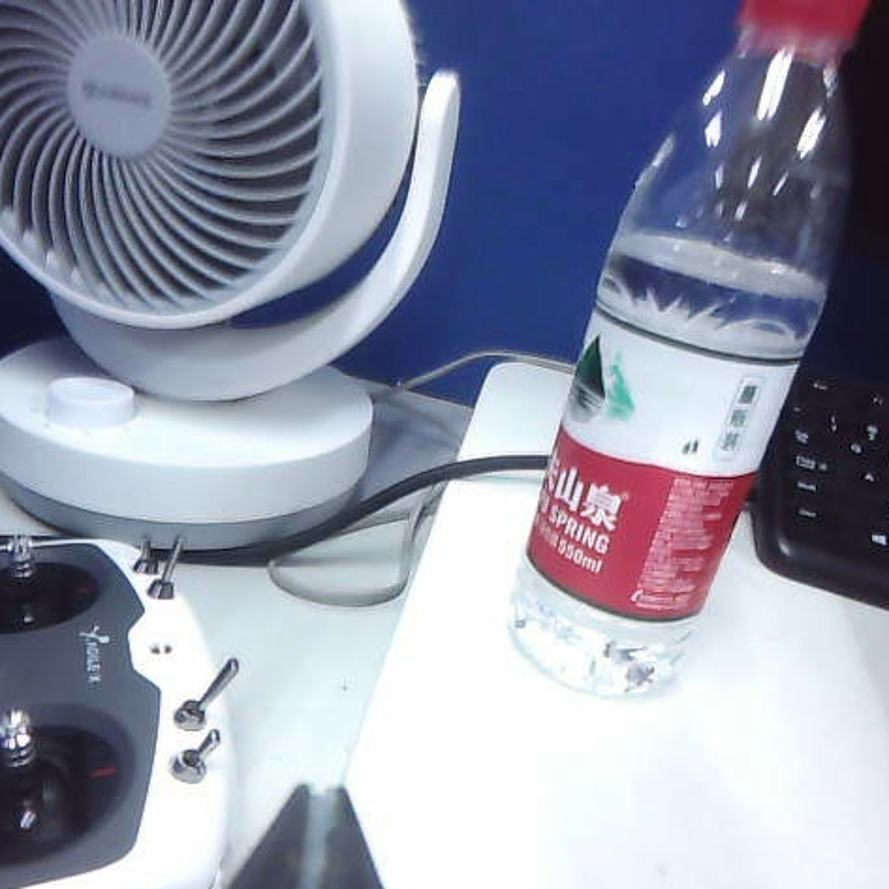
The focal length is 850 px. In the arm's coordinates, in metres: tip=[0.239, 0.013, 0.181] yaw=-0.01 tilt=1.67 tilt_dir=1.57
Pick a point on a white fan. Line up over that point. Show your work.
White fan: at (190, 243)
Going straight down, the gripper lands: below the image
Gap right in the image ≈ -0.083 m
Gap up in the image ≈ 0.299 m
Image right, in the arm's axes = (cos(yaw), sin(yaw)) = (cos(-0.01), sin(-0.01)) = (1.000, -0.010)
Image up, in the arm's axes = (-sin(yaw), cos(yaw)) = (0.010, 1.000)
Move = gap right × image right + gap up × image up = -0.083 × (1.000, -0.010) + 0.299 × (0.010, 1.000) = (-0.080, 0.300) m
Target = tip + move = (0.239, 0.013) + (-0.080, 0.300) = (0.159, 0.313) m
Length of the move = √((-0.080)² + 0.300²) = 0.310 m
Already lined up (within 0.02 m)? 0.310 ≥ 0.02, so no
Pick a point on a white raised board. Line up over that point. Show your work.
White raised board: at (724, 769)
Going straight down, the gripper lands: below the image
Gap right in the image ≈ 0.129 m
Gap up in the image ≈ 0.139 m
Image right, in the arm's axes = (cos(yaw), sin(yaw)) = (cos(-0.01), sin(-0.01)) = (1.000, -0.010)
Image up, in the arm's axes = (-sin(yaw), cos(yaw)) = (0.010, 1.000)
Move = gap right × image right + gap up × image up = 0.129 × (1.000, -0.010) + 0.139 × (0.010, 1.000) = (0.130, 0.138) m
Target = tip + move = (0.239, 0.013) + (0.130, 0.138) = (0.369, 0.151) m
Length of the move = √(0.130² + 0.138²) = 0.190 m
Already lined up (within 0.02 m)? 0.190 ≥ 0.02, so no
